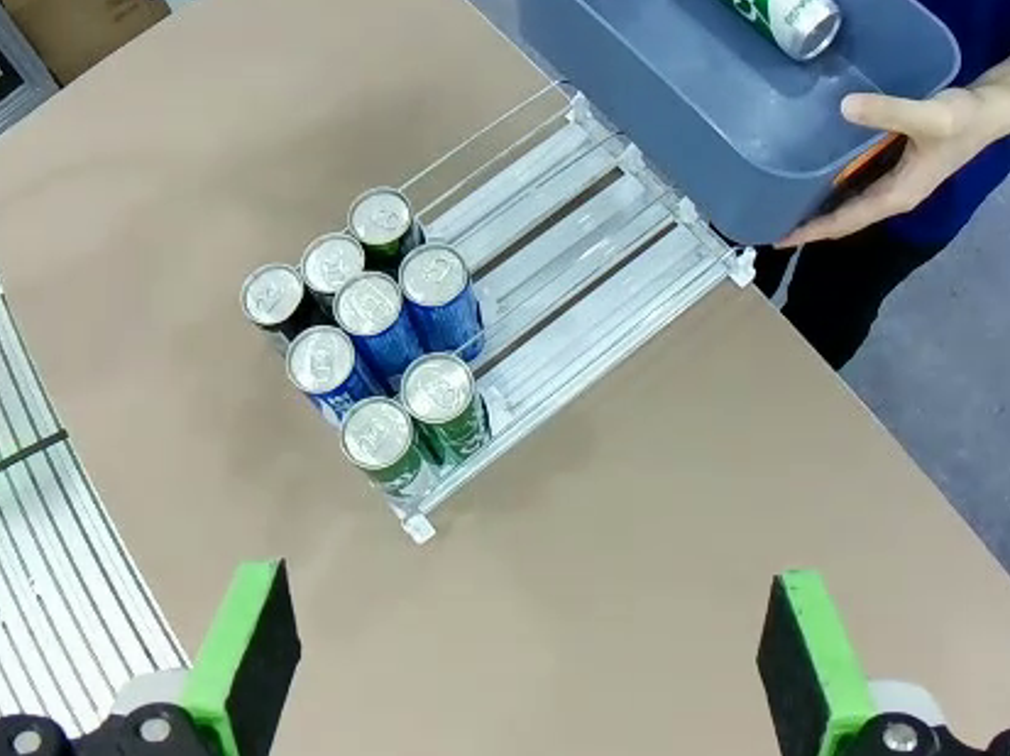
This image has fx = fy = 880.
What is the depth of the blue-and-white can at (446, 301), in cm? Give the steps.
Actual size: about 4.9 cm
Endpoints: (410, 312), (473, 294)
Apparent size = sqrt((473 - 410)^2 + (312 - 294)^2) = 66 px
Distance = focal length * actual size / apparent size = 880 * 4.9 / 66 = 65.3 cm
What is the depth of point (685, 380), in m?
0.75
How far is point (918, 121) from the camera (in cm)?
47.1
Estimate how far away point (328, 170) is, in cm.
85.4
